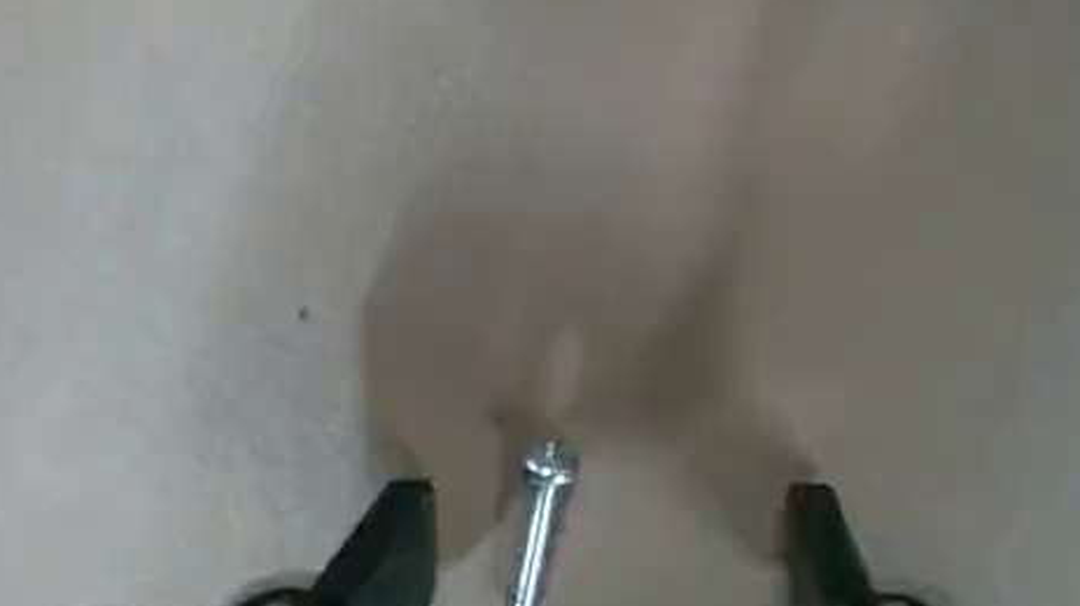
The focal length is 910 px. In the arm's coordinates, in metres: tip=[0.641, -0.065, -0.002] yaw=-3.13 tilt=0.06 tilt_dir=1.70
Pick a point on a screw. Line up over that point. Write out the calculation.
Screw: at (537, 527)
Where the gripper would land: (614, 518)
Gap right in the image ≈ -0.013 m
Gap up in the image ≈ 0.000 m
Image right, in the arm's axes = (cos(yaw), sin(yaw)) = (cos(-3.13), sin(-3.13)) = (-1.000, -0.012)
Image up, in the arm's axes = (-sin(yaw), cos(yaw)) = (0.012, -1.000)
Move = gap right × image right + gap up × image up = -0.013 × (-1.000, -0.012) + 0.000 × (0.012, -1.000) = (0.013, 0.000) m
Goal = tip + move = (0.641, -0.065) + (0.013, 0.000) = (0.654, -0.065) m
Length of the move = √(0.013² + 0.000²) = 0.013 m
Already lined up (within 0.02 m)? 0.013 < 0.02, so yes
